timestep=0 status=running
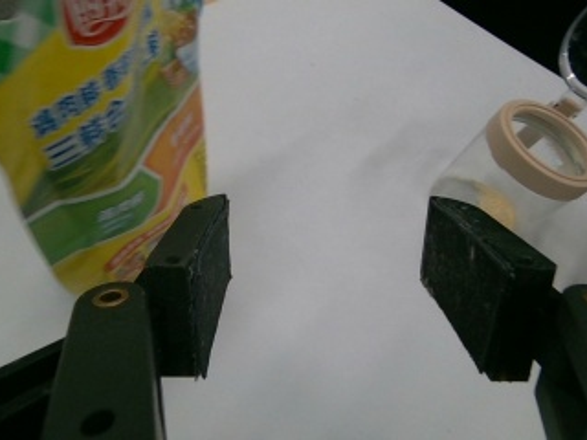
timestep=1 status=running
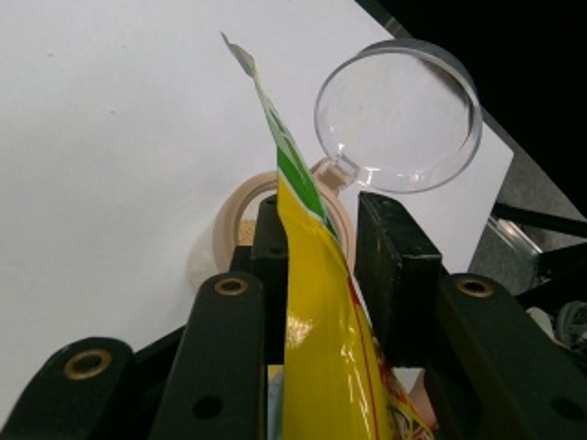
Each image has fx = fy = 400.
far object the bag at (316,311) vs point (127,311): point (127,311)
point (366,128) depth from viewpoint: 20.5 centimeters
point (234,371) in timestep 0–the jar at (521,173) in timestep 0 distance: 21.9 centimeters
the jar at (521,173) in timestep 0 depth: 26.0 centimeters
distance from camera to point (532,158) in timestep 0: 25.5 centimeters
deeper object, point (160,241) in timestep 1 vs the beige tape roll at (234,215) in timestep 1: point (160,241) in timestep 1
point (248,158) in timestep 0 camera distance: 31.3 centimeters
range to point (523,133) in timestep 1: 111.5 centimeters
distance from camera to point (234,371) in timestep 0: 22.6 centimeters
